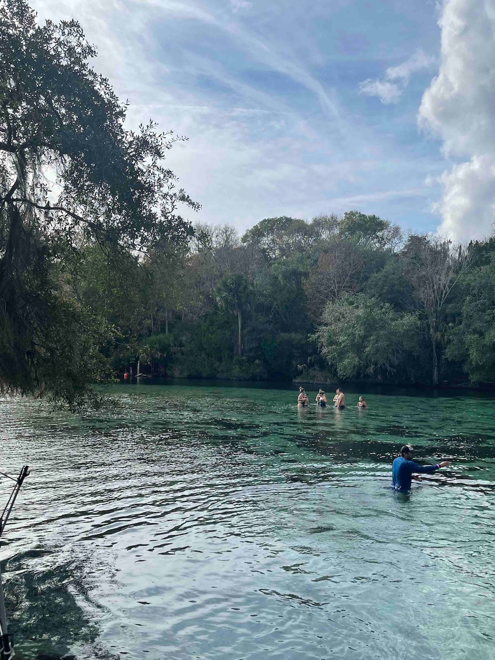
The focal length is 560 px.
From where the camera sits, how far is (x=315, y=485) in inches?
636

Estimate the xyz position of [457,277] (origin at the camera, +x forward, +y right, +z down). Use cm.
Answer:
(5997, 2278, -563)

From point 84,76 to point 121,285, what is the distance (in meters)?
4.35

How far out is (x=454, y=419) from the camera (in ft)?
105

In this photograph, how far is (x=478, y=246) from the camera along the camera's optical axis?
65.7 meters

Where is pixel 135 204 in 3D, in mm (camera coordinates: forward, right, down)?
(12317, -2409, -2699)

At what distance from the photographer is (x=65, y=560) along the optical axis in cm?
1024

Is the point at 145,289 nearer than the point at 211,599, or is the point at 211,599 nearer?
the point at 211,599

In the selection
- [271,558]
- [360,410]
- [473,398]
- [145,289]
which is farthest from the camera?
[473,398]

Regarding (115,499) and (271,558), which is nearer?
(271,558)

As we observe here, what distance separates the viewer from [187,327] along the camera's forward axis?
2924 inches

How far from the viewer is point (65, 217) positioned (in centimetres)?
1238

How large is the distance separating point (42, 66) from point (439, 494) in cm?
1379

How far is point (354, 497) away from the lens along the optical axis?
48.5 feet

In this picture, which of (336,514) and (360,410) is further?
(360,410)

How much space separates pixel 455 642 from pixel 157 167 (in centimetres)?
1057

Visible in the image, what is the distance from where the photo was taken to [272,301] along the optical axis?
72.6m

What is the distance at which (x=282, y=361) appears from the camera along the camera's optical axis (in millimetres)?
69996

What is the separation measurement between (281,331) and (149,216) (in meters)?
59.9

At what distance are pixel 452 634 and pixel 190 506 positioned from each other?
777 centimetres

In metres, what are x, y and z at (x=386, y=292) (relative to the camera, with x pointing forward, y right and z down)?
(63.44, 15.85, -4.23)

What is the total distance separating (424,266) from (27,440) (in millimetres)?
51306

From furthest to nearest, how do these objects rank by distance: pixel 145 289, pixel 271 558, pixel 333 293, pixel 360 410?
pixel 333 293 > pixel 360 410 > pixel 145 289 > pixel 271 558
